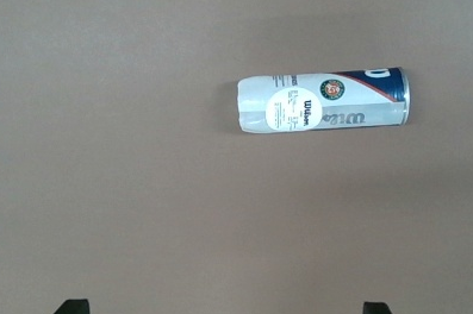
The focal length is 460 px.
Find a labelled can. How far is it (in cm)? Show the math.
Position in the image: (350, 99)
Edges: (239, 106), (409, 95)
Size in pixels = √((409 − 239)² + (106 − 95)²) = 170 px
Actual size ≈ 21.0 cm
Depth = focal length × actual size / size in pixels = 460 × 21.0 / 170 = 56.8 cm
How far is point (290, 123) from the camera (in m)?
0.573
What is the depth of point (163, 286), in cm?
69.9
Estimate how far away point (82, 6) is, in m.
0.627
